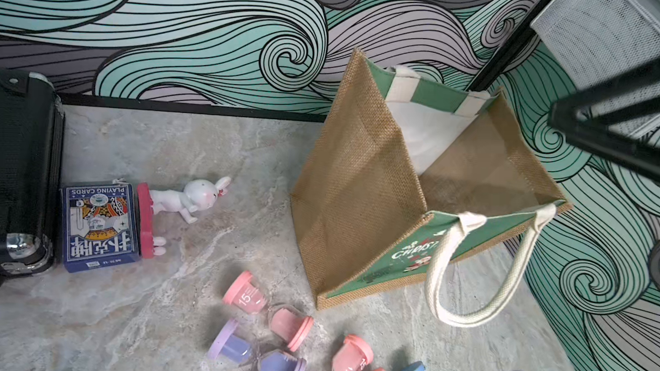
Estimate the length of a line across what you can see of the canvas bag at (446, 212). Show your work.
Real span ~ 29.7 cm
Edge pixels: (303, 168), (535, 240)
Apparent span = sqrt((535 - 303)**2 + (240 - 168)**2) = 243 px
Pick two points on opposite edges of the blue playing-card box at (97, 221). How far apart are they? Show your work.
Real span ~ 9.1 cm
Edge pixels: (94, 185), (102, 267)
Apparent span = sqrt((102 - 94)**2 + (267 - 185)**2) = 82 px
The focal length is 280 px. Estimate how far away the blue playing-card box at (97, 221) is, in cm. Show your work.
Depth = focal length * real span / apparent span = 280 * 9.1 / 82 = 31.1 cm
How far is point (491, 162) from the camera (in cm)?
41.5
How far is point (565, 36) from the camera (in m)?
0.515
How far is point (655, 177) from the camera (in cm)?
15.0
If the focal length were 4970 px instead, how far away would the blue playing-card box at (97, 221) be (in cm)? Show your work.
Depth = focal length * real span / apparent span = 4970 * 9.1 / 82 = 551.5 cm
